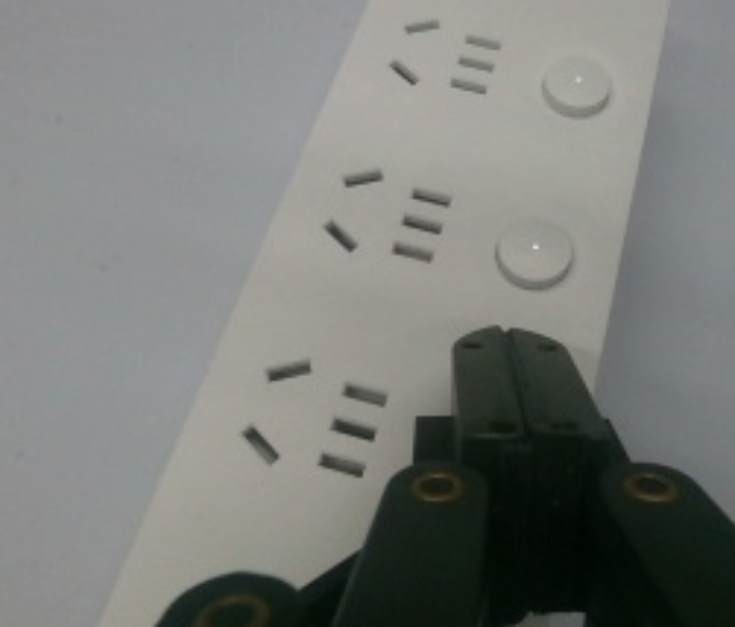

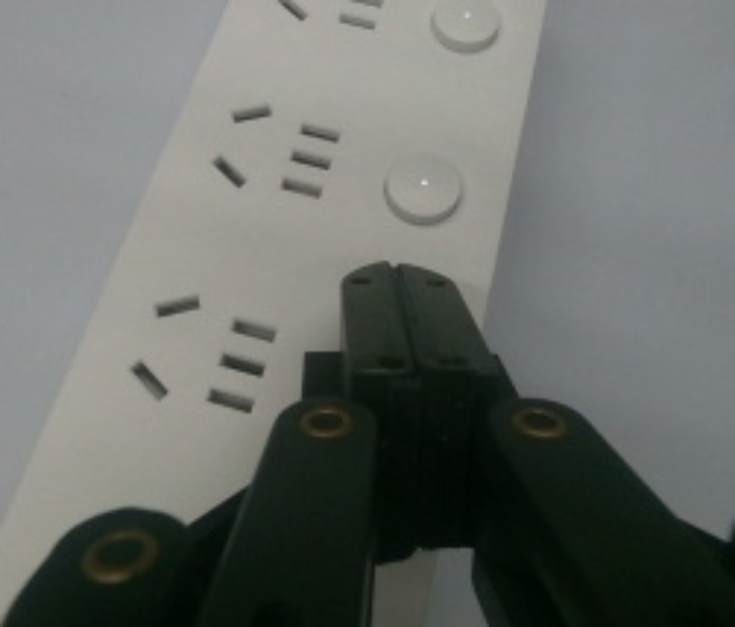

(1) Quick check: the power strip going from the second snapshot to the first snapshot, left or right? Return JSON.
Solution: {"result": "right"}
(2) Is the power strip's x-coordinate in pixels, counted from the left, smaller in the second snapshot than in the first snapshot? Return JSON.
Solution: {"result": "yes"}
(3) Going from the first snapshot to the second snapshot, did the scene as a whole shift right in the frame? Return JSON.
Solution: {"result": "no"}
